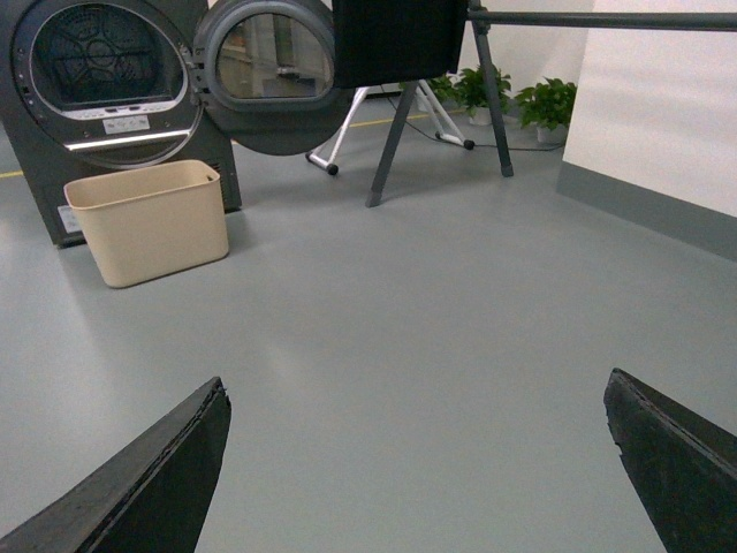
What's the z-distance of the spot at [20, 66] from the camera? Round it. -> about 1.14 metres
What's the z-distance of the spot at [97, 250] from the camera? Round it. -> about 1.15 metres
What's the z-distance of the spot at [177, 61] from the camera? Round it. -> about 1.32 metres
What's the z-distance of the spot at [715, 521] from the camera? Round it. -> about 0.07 metres
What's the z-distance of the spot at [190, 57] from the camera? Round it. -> about 1.30 metres
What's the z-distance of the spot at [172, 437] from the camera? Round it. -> about 0.08 metres
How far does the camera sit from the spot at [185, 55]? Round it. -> about 1.29 metres
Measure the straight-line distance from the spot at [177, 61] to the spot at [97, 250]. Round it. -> about 0.60 metres
